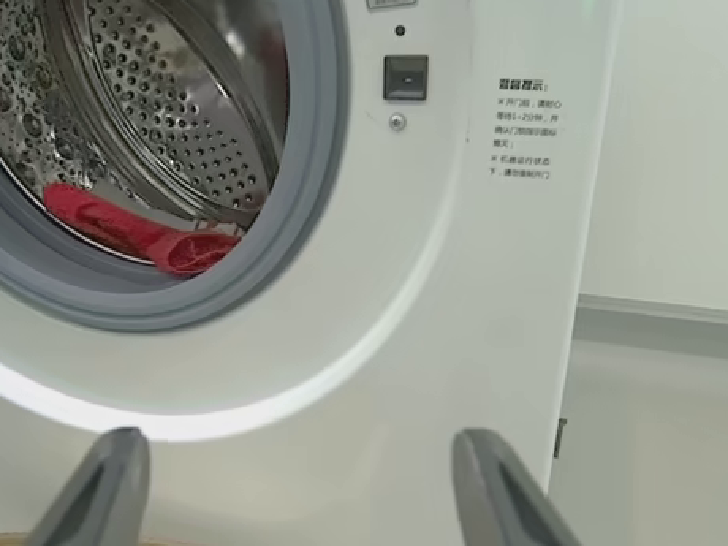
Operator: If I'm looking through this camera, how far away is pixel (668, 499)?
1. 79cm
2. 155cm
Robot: 1. 79cm
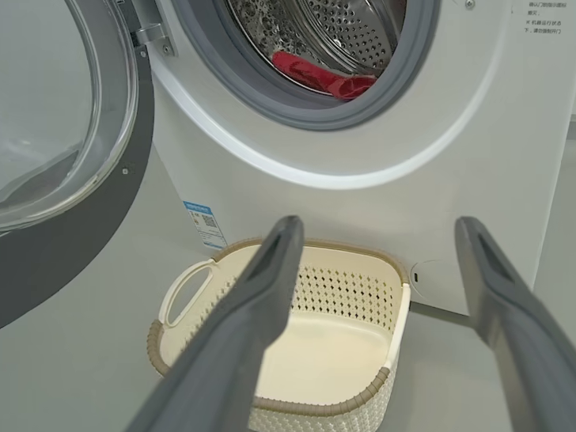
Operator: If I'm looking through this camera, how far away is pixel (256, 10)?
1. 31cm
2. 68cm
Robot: 2. 68cm
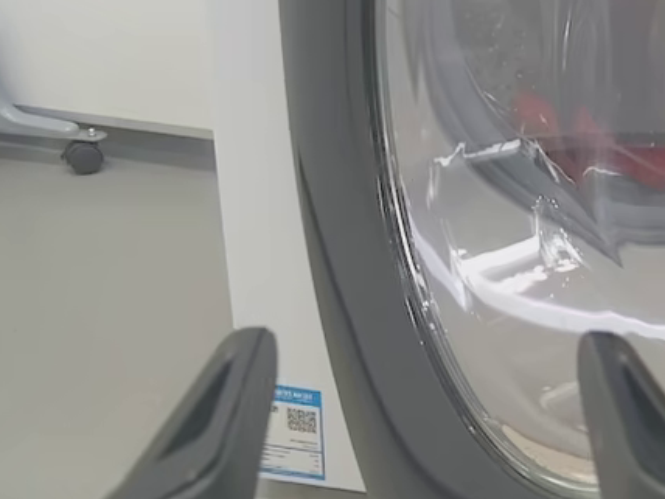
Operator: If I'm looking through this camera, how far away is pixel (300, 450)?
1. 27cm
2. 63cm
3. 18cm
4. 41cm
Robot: 2. 63cm
